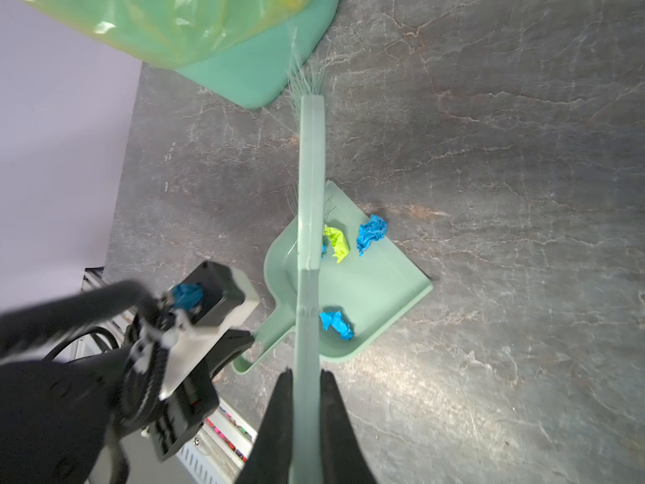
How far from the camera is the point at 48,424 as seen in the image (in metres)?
0.108

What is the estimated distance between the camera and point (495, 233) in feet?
0.770

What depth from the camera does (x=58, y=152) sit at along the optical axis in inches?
19.19

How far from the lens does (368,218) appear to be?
283 mm

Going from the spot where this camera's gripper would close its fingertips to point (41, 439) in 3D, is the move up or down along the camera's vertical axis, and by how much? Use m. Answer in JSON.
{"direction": "down", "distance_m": 0.028}

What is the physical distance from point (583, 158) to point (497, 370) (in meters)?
0.164

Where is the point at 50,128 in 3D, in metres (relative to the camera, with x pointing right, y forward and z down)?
(-0.513, 0.467, -0.200)

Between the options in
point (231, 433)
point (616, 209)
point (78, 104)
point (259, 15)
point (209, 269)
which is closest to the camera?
point (209, 269)

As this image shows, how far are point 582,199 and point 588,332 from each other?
90 millimetres

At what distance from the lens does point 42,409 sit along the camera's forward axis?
10.8cm

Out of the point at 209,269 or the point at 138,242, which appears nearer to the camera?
the point at 209,269

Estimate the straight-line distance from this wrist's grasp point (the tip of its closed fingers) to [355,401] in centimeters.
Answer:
22.2

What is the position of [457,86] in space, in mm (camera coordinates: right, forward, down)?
(120, 248, -131)

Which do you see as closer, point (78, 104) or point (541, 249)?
point (541, 249)

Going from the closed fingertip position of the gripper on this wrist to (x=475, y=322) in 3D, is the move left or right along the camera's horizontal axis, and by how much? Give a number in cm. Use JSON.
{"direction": "right", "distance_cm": 13.5}

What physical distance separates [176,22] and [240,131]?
0.570 ft

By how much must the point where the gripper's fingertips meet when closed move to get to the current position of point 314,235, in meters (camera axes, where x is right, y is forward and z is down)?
(0.005, 0.008, -0.050)

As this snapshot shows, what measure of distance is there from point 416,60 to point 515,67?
0.268ft

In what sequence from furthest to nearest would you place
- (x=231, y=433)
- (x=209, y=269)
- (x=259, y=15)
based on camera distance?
(x=231, y=433) → (x=259, y=15) → (x=209, y=269)

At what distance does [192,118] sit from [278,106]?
6.98 inches

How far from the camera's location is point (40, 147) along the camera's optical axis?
1.524 ft

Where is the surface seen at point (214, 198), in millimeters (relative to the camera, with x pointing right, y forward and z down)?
(-162, 393, -62)

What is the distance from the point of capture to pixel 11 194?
17.83 inches

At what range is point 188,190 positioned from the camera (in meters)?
0.423

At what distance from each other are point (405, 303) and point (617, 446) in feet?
0.513

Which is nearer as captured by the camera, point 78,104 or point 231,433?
point 231,433

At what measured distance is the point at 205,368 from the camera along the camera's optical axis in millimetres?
211
